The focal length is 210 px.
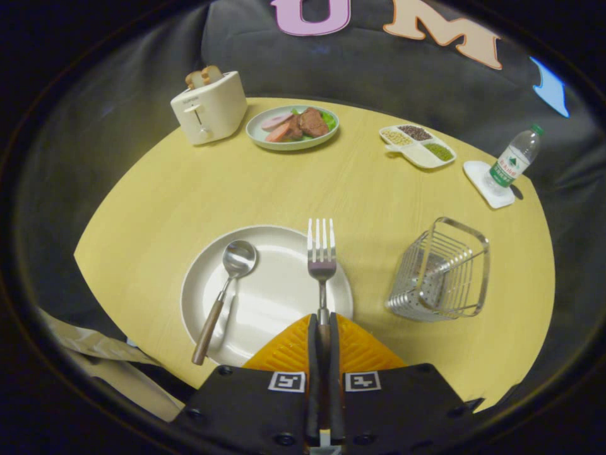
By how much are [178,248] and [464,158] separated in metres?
0.647

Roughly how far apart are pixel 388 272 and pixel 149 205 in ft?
1.624

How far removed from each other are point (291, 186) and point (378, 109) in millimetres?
468

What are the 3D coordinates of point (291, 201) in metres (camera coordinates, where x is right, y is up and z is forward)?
(-0.018, 0.048, 0.329)

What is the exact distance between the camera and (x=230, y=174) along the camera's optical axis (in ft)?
1.243

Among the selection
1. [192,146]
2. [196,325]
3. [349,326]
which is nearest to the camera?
[349,326]

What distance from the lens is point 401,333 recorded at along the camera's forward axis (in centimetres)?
20.9

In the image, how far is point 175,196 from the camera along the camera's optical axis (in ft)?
1.218

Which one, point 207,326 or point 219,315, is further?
point 219,315

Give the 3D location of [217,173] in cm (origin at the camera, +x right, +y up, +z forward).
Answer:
(-17.7, 12.6, 38.5)

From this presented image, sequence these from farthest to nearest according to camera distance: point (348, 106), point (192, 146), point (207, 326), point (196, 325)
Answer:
point (348, 106)
point (192, 146)
point (196, 325)
point (207, 326)

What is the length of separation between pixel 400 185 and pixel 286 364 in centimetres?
34.9

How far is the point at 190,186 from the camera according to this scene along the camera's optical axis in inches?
14.85

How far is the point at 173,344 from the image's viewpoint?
221mm

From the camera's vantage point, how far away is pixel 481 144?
0.406m

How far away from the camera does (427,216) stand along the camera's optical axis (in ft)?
0.957

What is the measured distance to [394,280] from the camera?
0.245 meters

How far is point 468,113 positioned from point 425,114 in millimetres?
140

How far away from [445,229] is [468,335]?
0.648 ft

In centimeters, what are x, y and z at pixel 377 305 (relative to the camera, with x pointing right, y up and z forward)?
(9.3, -11.5, 23.5)

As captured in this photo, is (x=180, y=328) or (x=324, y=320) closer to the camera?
(x=324, y=320)

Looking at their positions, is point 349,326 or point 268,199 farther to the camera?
point 268,199

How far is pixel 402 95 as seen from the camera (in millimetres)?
433
